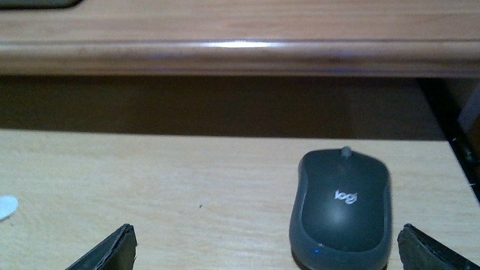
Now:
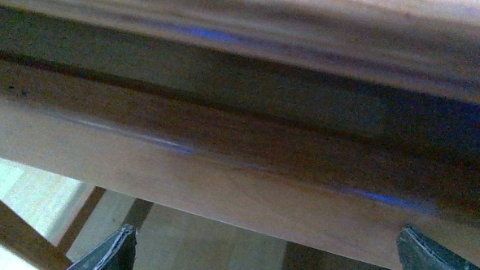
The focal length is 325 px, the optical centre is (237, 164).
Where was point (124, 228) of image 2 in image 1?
on the gripper
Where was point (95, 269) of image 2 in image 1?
on the gripper
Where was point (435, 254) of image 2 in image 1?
on the gripper
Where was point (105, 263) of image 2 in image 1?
on the gripper
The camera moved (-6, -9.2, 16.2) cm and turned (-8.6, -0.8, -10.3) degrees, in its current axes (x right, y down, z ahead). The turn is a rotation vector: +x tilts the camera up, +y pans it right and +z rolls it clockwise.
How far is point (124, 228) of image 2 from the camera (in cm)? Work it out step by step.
In image 1: it moves with the camera, so can't triangulate
Depth by eye ≈ 9.5 cm
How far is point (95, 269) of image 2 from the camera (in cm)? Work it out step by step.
In image 1: it moves with the camera, so can't triangulate
Depth by eye ≈ 7.8 cm
